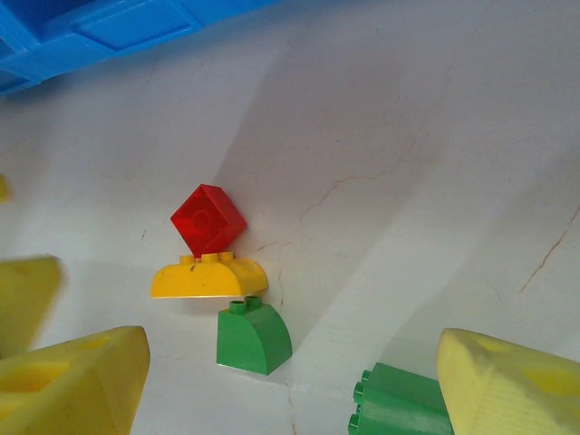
Would the green studded brick at (399, 402) have to shift left in the image to move horizontally toward the red square brick at (209, 220)?
Options: yes | no
yes
Starting at the red square brick at (209, 220) in the picture, which horizontal direction leads toward the green studded brick at (399, 402), right or left?
Options: right | left
right
